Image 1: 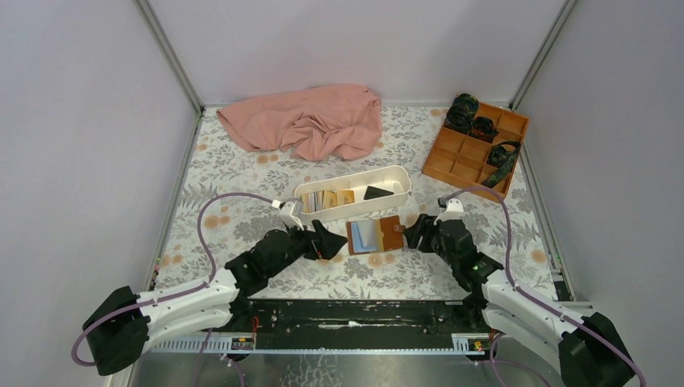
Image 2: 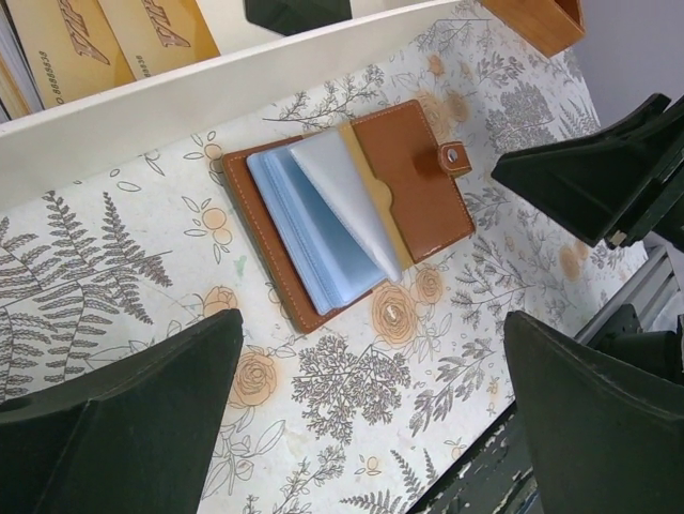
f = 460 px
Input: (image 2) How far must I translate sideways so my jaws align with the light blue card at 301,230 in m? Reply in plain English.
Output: About 0.042 meters to the left.
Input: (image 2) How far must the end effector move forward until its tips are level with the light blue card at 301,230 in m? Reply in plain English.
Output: 0.095 meters from the fingertips.
